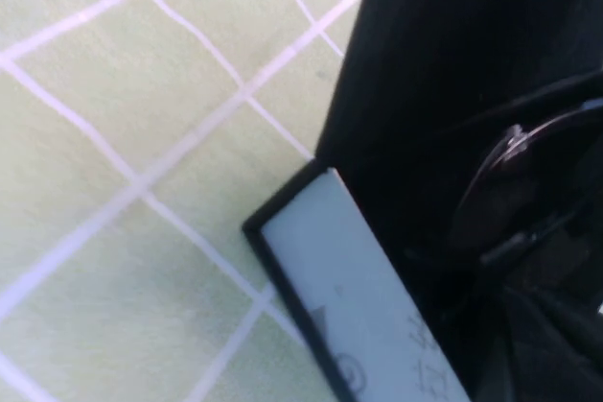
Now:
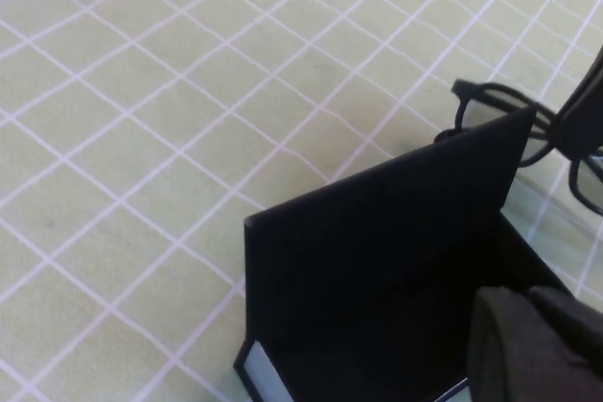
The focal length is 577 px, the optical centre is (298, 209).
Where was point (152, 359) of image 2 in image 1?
[95, 177]
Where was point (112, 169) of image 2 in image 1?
out of view
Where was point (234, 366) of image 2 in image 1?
[252, 217]
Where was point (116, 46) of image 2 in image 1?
out of view
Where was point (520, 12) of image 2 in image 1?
out of view
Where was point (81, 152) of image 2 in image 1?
out of view
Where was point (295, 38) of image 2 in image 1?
out of view
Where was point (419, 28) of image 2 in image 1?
out of view
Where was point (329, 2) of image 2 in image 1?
out of view
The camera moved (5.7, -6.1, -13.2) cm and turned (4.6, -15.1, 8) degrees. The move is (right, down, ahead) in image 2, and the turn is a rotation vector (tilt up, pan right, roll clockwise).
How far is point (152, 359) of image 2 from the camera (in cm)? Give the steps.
In image 1: (95, 177)
Lens distortion: small
With the camera's turn undone = (95, 177) rotated by (-4.6, 15.1, -8) degrees = (255, 241)
Shift in y = 241 - 359 = -118 px
Pixels from centre = 241 - 209 = 32 px
Depth = (focal length × move down - pixels from centre × move ahead) / shift = (577 × (-6.1) - 32 × (-13.2)) / (-118) = (-3519.7 - (-422.4)) / (-118) = -3097.3 / (-118) = 26.2 cm
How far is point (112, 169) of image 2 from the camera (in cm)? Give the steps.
In image 1: out of view, so can't triangulate
Depth ≈ 33.2 cm
